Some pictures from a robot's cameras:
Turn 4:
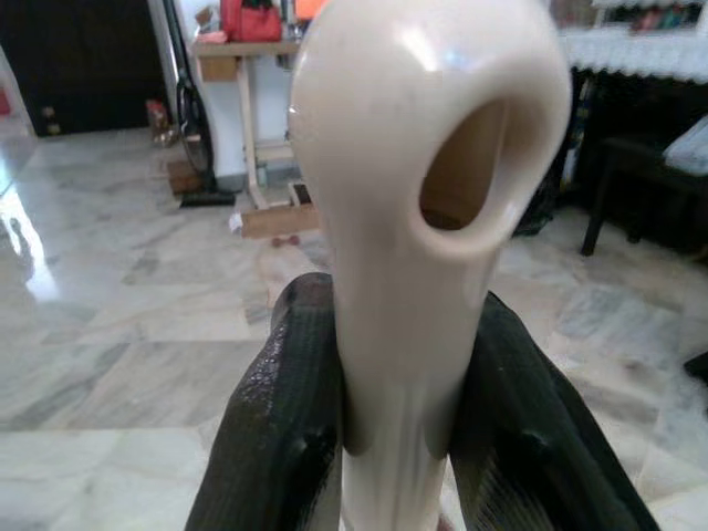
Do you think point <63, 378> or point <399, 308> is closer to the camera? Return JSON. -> {"result": "point <399, 308>"}
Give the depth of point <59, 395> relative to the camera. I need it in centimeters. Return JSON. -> {"result_cm": 107.2}
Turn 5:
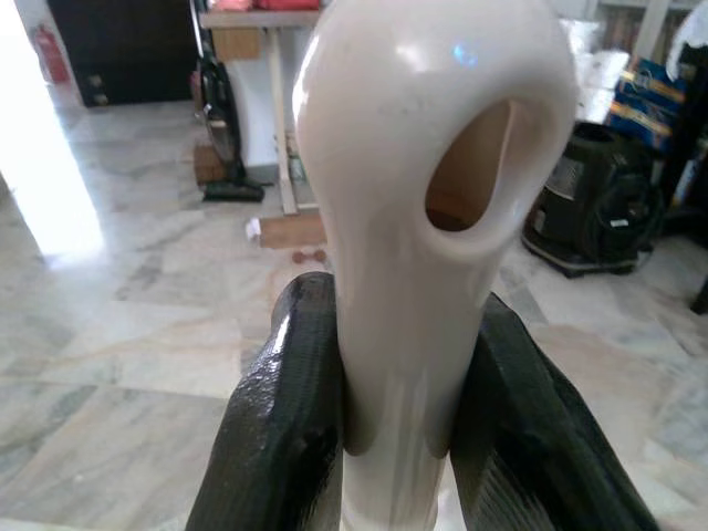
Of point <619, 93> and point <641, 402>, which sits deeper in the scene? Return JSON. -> {"result": "point <619, 93>"}
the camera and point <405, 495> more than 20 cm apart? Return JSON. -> {"result": false}
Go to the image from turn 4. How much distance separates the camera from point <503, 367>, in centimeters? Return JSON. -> {"result_cm": 6.6}
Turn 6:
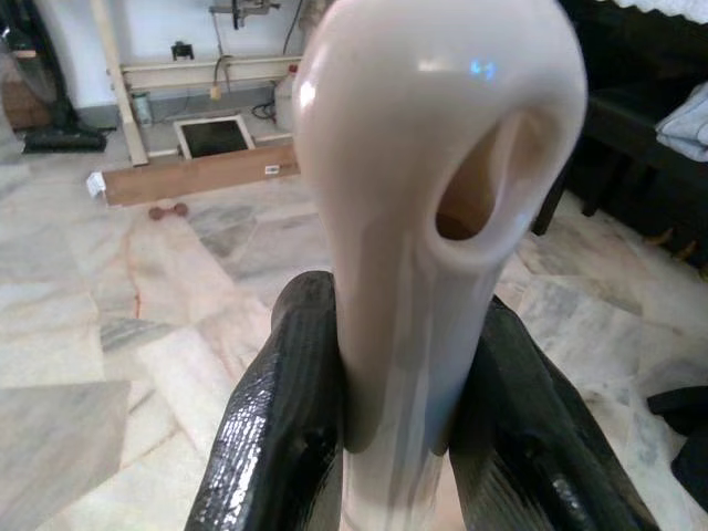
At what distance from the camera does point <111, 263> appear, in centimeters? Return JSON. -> {"result_cm": 115.3}
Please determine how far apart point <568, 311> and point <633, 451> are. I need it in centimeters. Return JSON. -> {"result_cm": 37.8}
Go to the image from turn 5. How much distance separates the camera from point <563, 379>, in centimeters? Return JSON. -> {"result_cm": 6.5}
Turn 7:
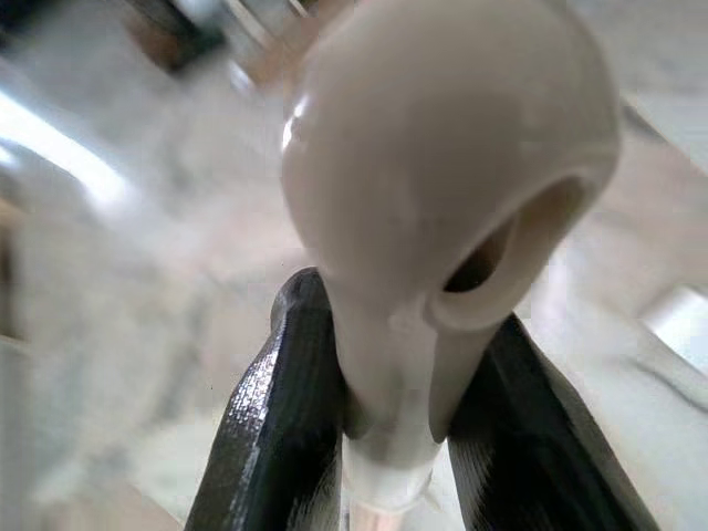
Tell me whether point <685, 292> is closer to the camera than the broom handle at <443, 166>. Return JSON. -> {"result": false}
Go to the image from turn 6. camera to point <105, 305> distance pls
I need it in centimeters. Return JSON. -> {"result_cm": 104.8}
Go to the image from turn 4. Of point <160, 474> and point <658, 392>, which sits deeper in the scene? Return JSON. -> {"result": "point <658, 392>"}
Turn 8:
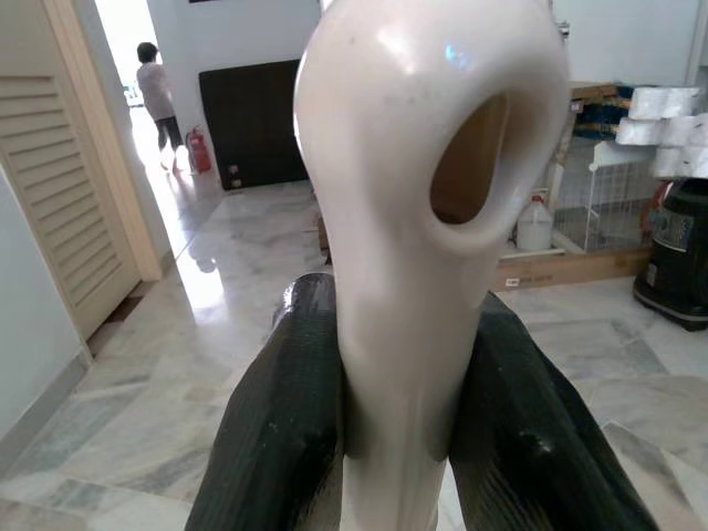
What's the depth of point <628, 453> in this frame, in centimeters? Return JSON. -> {"result_cm": 98.8}
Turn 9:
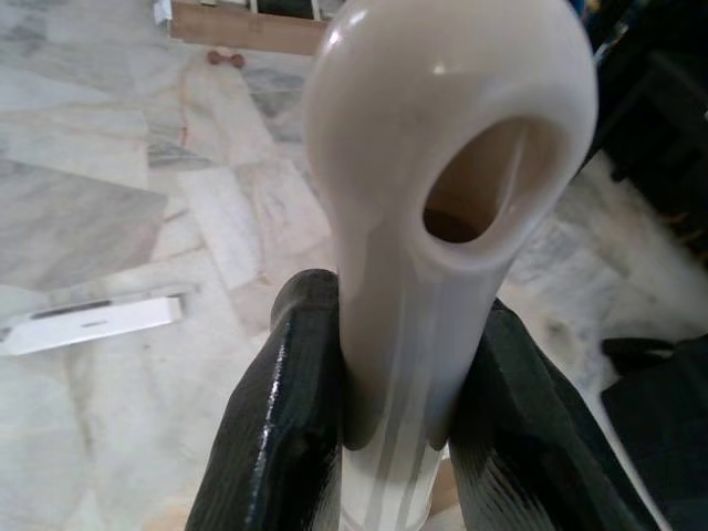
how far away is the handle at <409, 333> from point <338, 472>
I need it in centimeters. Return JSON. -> {"result_cm": 2.3}
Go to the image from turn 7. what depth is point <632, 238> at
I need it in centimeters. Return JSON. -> {"result_cm": 81.1}
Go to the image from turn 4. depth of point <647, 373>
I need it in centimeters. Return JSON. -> {"result_cm": 114.9}
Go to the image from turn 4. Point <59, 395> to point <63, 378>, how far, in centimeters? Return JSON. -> {"result_cm": 5.8}
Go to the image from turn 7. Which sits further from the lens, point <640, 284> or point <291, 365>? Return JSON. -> {"result": "point <640, 284>"}
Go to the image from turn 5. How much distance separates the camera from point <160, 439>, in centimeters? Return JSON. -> {"result_cm": 90.5}
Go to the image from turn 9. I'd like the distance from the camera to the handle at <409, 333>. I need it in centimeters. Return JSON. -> {"result_cm": 5.9}
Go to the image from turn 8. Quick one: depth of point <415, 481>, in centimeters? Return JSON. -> {"result_cm": 7.9}
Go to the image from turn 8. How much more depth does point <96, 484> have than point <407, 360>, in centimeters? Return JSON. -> {"result_cm": 98.6}
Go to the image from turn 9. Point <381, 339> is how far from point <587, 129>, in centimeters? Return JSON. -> {"result_cm": 4.1}
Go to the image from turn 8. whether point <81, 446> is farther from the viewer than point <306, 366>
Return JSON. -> {"result": true}
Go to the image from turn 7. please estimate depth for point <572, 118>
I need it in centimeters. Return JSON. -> {"result_cm": 6.8}
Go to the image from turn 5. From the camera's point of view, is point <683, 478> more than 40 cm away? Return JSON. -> {"result": true}
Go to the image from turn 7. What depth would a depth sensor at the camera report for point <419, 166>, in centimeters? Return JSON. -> {"result_cm": 6.1}
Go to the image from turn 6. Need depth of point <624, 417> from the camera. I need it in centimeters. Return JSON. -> {"result_cm": 95.0}
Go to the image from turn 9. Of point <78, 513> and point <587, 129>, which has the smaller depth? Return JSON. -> {"result": "point <587, 129>"}
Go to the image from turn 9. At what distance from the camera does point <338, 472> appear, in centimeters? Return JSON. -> {"result_cm": 6.3}
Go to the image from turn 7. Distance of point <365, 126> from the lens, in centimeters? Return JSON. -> {"result_cm": 6.2}
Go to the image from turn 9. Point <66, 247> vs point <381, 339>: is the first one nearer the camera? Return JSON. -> {"result": false}
